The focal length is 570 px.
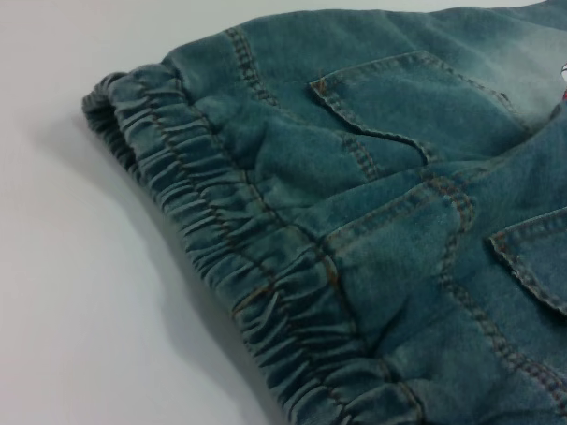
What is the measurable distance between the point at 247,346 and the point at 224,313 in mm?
18

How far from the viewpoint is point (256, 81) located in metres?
0.30

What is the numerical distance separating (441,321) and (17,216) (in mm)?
175

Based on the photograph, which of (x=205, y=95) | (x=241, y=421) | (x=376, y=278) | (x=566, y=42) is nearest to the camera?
(x=241, y=421)

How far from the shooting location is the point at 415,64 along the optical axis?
38.1 centimetres

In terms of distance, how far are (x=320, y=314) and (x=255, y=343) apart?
0.03 metres

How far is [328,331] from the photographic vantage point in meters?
0.21

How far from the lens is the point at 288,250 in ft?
0.74

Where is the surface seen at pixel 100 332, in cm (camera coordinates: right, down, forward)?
(-6.4, 4.2, 20.1)

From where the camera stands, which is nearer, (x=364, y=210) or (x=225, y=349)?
(x=225, y=349)

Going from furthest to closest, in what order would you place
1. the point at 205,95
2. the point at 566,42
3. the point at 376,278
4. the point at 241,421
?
the point at 566,42
the point at 205,95
the point at 376,278
the point at 241,421

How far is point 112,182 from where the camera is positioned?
0.25m

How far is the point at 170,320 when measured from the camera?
0.21 metres

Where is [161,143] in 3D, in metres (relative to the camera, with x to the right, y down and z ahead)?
(-0.053, -0.030, 0.249)

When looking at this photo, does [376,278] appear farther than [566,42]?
No

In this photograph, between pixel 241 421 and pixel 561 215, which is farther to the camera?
pixel 561 215

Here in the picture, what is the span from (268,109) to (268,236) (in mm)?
80

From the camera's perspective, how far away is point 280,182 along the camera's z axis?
0.26m

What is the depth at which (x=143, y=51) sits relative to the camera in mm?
324

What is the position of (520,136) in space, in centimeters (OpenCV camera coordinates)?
(14.6, -4.7, 35.7)

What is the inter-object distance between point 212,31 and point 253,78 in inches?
2.77

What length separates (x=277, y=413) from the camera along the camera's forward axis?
19.7cm

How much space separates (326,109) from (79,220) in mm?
154
